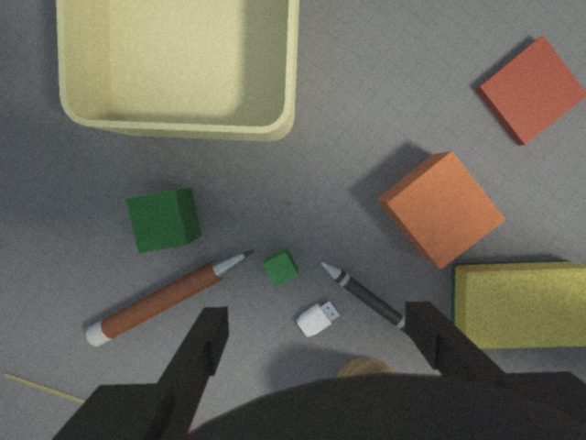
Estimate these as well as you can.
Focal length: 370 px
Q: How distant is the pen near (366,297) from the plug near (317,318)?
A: 0.041m
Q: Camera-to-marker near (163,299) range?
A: Maybe 0.277m.
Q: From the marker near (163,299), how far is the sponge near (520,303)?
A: About 0.257m, straight-line.
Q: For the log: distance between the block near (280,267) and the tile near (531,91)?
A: roughly 0.215m
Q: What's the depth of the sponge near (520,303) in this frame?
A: Somewhere near 0.256m.
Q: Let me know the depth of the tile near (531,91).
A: Its depth is about 0.257m.
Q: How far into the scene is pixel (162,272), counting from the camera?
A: Roughly 0.292m.
